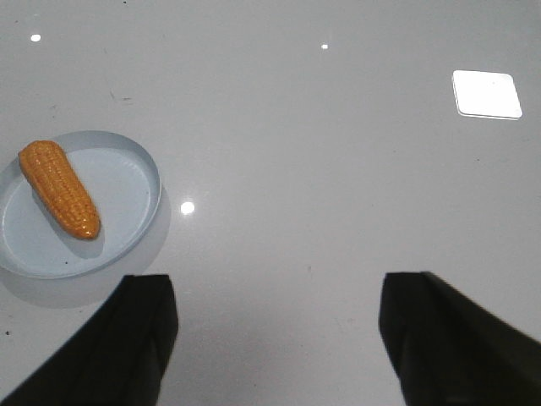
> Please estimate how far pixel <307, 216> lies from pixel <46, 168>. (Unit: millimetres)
276
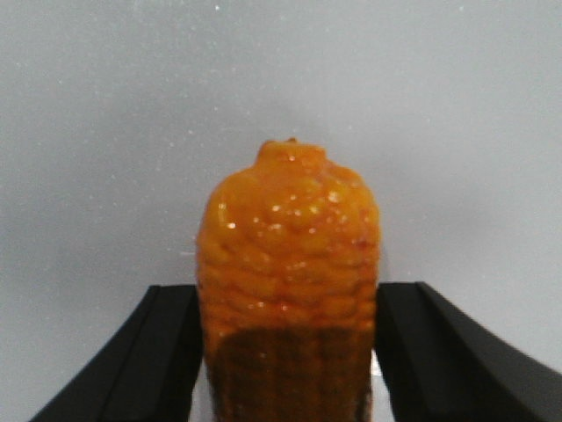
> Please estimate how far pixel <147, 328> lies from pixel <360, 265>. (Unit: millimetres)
48
